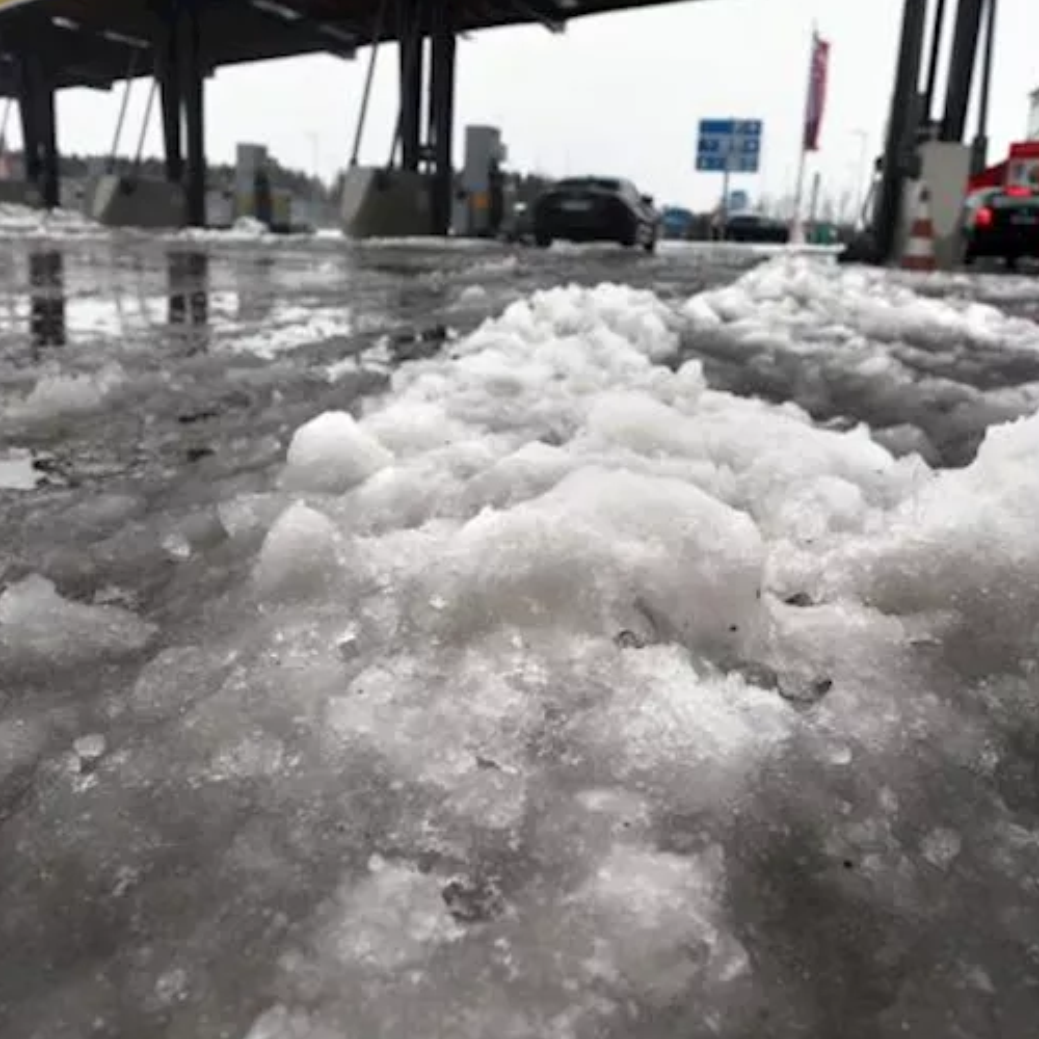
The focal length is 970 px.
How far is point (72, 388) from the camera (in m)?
2.558
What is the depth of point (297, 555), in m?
1.335
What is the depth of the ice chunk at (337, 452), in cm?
181.1
